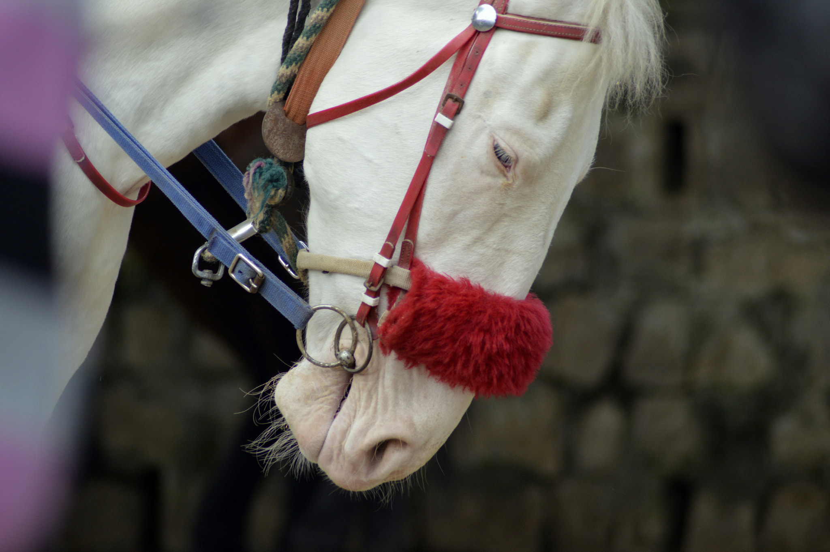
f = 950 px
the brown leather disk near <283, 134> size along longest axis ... 64 millimetres
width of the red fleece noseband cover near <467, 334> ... 98 millimetres
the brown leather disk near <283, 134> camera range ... 987 millimetres
